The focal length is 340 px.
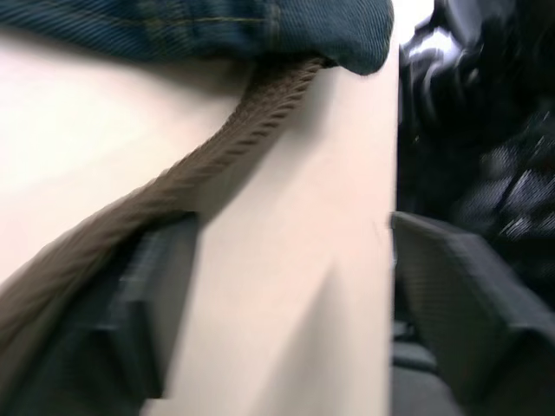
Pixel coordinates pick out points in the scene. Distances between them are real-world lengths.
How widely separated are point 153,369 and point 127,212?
2.9 cm

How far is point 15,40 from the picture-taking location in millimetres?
97

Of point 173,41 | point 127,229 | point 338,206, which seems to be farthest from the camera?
point 338,206

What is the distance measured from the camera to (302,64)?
10.9 centimetres

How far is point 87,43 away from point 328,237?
0.111 m

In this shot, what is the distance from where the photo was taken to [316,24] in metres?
0.113

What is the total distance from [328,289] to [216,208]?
0.204 feet

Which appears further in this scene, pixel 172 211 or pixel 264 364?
pixel 264 364

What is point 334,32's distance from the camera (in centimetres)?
11.6

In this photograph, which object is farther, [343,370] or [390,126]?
[390,126]

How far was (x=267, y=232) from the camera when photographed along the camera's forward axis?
0.427ft

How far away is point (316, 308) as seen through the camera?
0.136 meters

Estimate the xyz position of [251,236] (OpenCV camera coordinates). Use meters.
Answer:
(-0.009, 0.010, 0.125)

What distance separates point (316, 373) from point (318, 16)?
5.00 inches

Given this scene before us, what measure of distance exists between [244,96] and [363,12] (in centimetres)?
5.2

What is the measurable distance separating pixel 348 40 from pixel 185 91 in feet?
0.198

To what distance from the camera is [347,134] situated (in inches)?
7.03

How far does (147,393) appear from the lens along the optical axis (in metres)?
0.061

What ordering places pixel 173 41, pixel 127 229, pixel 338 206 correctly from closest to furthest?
pixel 127 229, pixel 173 41, pixel 338 206

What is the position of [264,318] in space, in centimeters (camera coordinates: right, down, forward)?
(-0.4, 3.9, 12.1)

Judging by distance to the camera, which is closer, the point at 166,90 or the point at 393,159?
the point at 166,90

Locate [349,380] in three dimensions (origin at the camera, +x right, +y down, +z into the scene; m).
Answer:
(0.029, 0.069, 0.137)

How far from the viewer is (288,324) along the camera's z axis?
126mm
